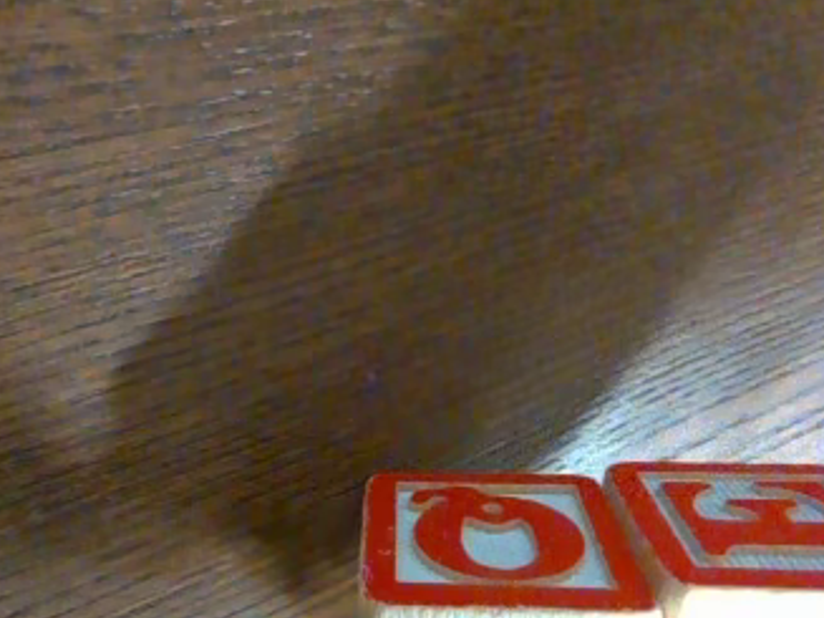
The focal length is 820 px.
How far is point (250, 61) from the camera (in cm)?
8.6
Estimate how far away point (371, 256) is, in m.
0.099
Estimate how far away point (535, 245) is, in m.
0.109
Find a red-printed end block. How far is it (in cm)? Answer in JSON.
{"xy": [500, 541], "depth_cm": 9.1}
